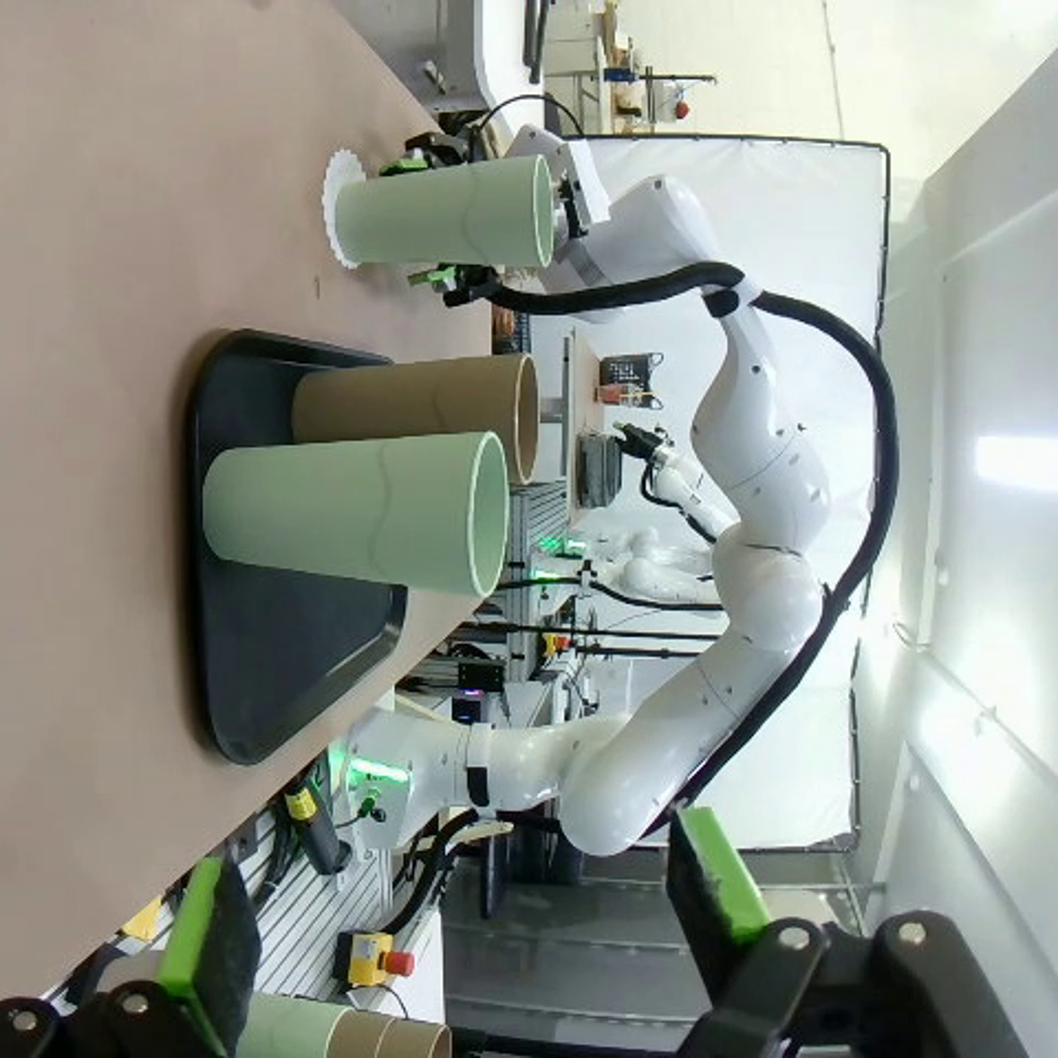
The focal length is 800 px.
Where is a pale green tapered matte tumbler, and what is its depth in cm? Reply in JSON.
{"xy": [408, 512], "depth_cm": 37.0}
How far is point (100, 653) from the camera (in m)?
0.344
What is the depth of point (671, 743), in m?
0.834
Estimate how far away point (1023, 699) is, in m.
2.589
